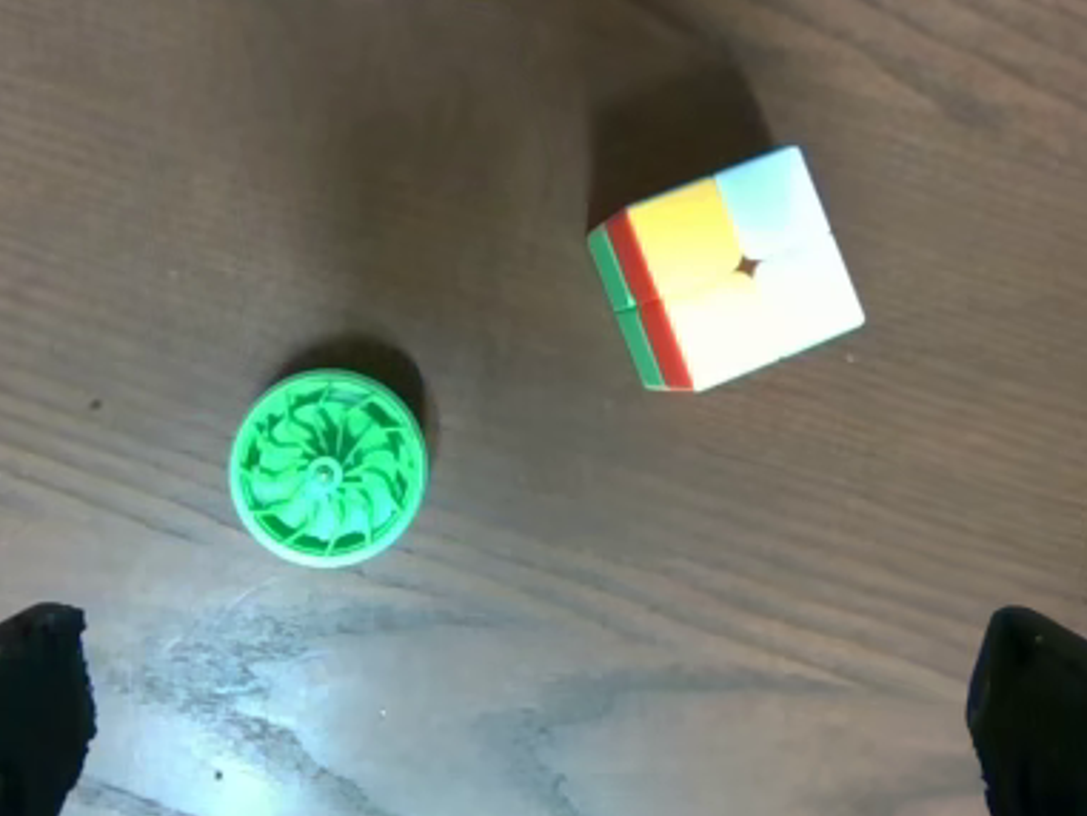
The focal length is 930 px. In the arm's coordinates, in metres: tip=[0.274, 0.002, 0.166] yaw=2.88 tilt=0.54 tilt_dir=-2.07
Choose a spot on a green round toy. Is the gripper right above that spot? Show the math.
Green round toy: at (329, 463)
Where the gripper would land: (427, 487)
Error right in the picture ≈ -0.027 m
Error up in the picture ≈ 0.008 m
Picture right, in the arm's axes = (cos(yaw), sin(yaw)) = (cos(2.88), sin(2.88)) = (-0.966, 0.259)
Picture up, in the arm's axes = (-sin(yaw), cos(yaw)) = (-0.259, -0.966)
Move = error right · picture right + error up · picture up = -0.027 · (-0.966, 0.259) + 0.008 · (-0.259, -0.966) = (0.024, -0.015) m
Target = tip + move = (0.274, 0.002) + (0.024, -0.015) = (0.298, -0.013) m
Distance to move = √(0.024² + (-0.015)²) = 0.028 m
Lined up (within 0.02 m)? 0.028 ≥ 0.02, so no
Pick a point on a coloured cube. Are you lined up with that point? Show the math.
Coloured cube: at (728, 269)
Where the gripper would land: (427, 487)
Error right in the picture ≈ 0.071 m
Error up in the picture ≈ 0.058 m
Picture right, in the arm's axes = (cos(yaw), sin(yaw)) = (cos(2.88), sin(2.88)) = (-0.966, 0.259)
Picture up, in the arm's axes = (-sin(yaw), cos(yaw)) = (-0.259, -0.966)
Move = error right · picture right + error up · picture up = 0.071 · (-0.966, 0.259) + 0.058 · (-0.259, -0.966) = (-0.084, -0.038) m
Target = tip + move = (0.274, 0.002) + (-0.084, -0.038) = (0.190, -0.036) m
Distance to move = √((-0.084)² + (-0.038)²) = 0.092 m
Lined up (within 0.02 m)? 0.092 ≥ 0.02, so no
